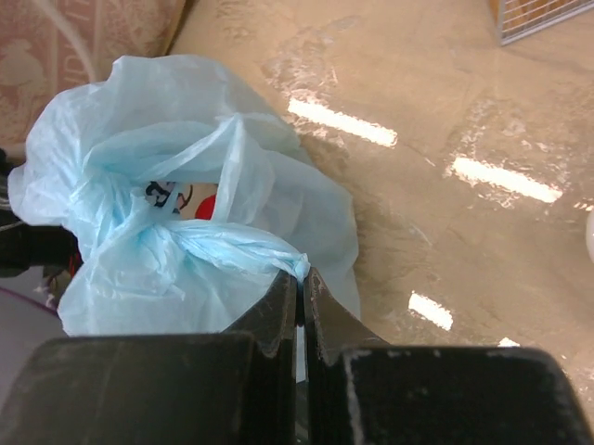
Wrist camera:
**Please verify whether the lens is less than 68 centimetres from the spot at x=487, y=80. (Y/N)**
Y

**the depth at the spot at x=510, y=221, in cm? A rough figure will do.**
~30 centimetres

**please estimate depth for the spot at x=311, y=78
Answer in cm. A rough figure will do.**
~39 centimetres

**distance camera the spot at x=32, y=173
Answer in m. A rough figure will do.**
~0.19 metres

